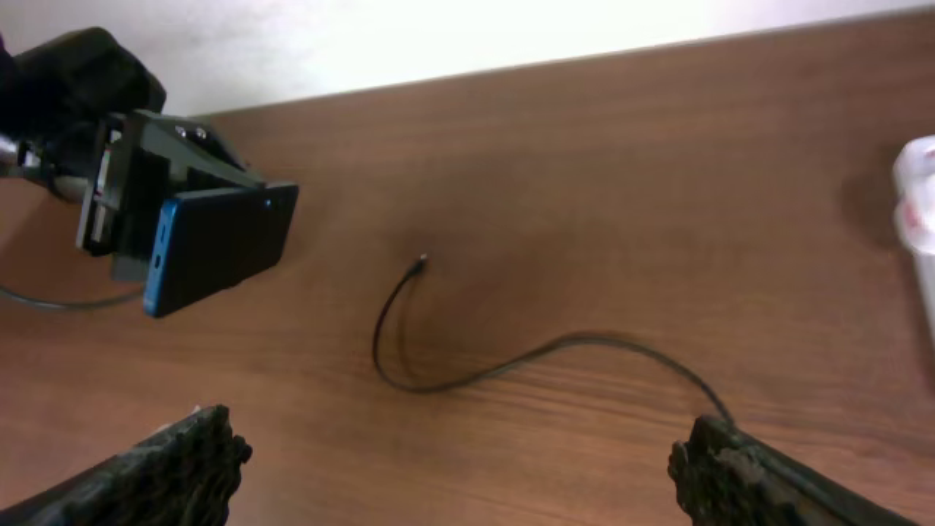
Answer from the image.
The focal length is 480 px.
Is the phone on the left or right of the gripper as seen in the photo?
left

How far does the camera sit from the phone?
~30.9 cm

